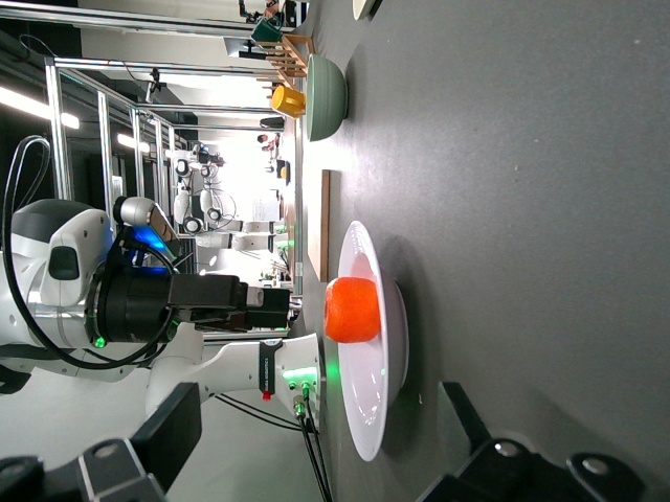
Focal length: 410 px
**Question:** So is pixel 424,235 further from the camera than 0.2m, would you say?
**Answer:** yes

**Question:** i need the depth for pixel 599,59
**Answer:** about 0.144m

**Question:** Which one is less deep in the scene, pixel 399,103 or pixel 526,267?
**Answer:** pixel 526,267

